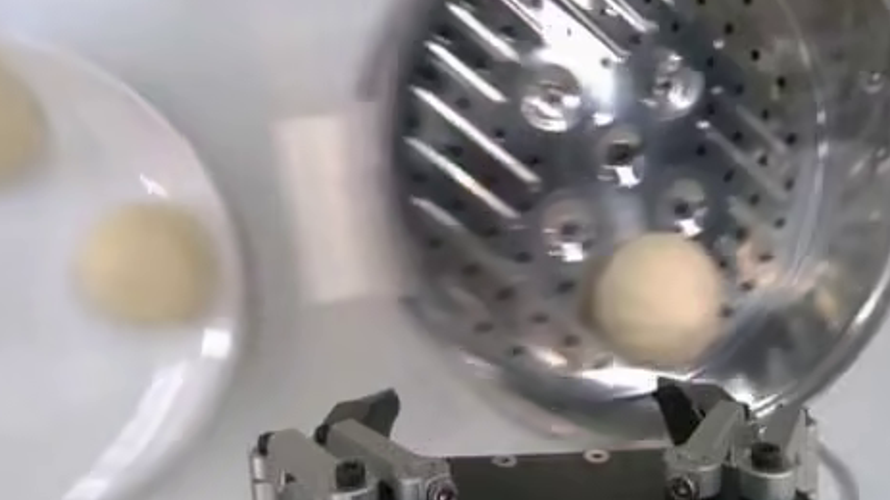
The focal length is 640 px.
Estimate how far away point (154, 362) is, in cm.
43.6
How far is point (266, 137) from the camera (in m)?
0.45
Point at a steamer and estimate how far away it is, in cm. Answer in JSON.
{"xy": [644, 62], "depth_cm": 36.7}
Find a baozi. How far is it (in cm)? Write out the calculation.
Pixel: (654, 297)
Edge pixels: (616, 250), (703, 352)
Apparent size = √((703 - 616)² + (352 - 250)²) = 134 px
Real size ≈ 7.5 cm
Distance from the camera = focal length · real size / apparent size = 640 · 7.5 / 134 = 35.8 cm
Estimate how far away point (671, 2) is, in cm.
36.8
